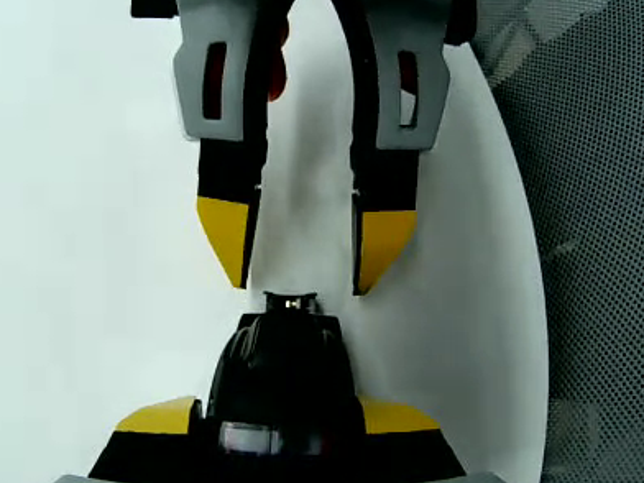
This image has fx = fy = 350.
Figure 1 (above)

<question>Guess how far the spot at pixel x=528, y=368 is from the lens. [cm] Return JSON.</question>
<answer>{"answer_cm": 17.0}</answer>
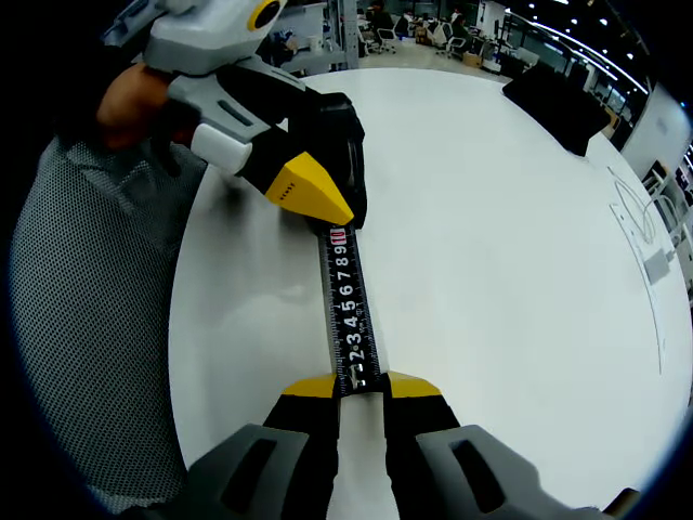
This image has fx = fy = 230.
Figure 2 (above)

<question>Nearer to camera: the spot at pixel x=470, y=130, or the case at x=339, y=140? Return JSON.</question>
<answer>{"answer": "case at x=339, y=140"}</answer>
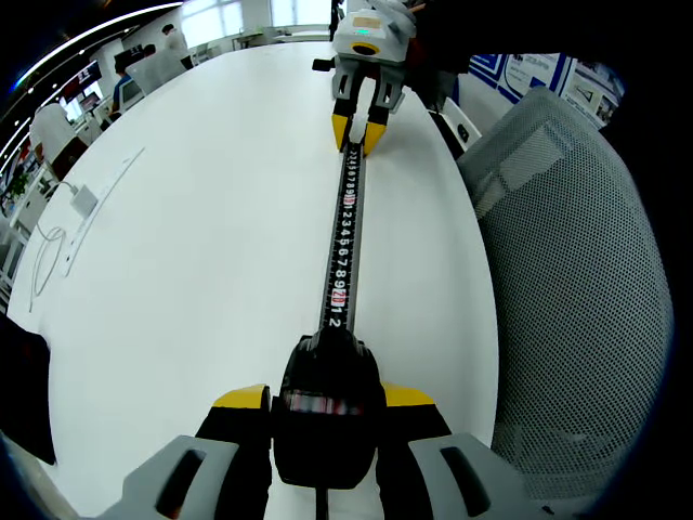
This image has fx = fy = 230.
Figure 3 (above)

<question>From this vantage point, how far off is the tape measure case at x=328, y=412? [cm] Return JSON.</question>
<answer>{"answer_cm": 7.5}</answer>
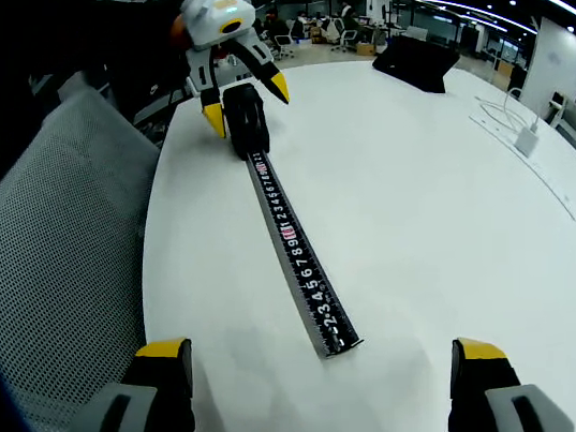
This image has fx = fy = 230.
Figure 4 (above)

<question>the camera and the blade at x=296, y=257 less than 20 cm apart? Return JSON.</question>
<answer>{"answer": true}</answer>
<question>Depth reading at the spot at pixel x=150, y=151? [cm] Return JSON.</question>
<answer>{"answer_cm": 34.8}</answer>
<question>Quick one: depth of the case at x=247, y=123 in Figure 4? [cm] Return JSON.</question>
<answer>{"answer_cm": 24.7}</answer>
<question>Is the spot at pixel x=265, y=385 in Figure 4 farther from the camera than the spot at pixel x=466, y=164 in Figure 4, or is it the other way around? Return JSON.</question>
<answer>{"answer": "spot at pixel x=466, y=164 in Figure 4"}</answer>
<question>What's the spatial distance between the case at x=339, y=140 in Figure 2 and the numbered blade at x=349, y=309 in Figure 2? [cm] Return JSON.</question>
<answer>{"answer_cm": 9.5}</answer>
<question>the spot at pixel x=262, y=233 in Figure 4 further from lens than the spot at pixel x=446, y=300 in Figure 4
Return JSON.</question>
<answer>{"answer": true}</answer>
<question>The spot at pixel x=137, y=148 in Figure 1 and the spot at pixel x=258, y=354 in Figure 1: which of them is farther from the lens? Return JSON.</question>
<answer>{"answer": "spot at pixel x=137, y=148 in Figure 1"}</answer>
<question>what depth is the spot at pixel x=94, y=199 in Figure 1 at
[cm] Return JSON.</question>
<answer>{"answer_cm": 18.1}</answer>
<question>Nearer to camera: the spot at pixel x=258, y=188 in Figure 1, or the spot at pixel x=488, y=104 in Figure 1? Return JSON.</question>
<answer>{"answer": "spot at pixel x=258, y=188 in Figure 1"}</answer>
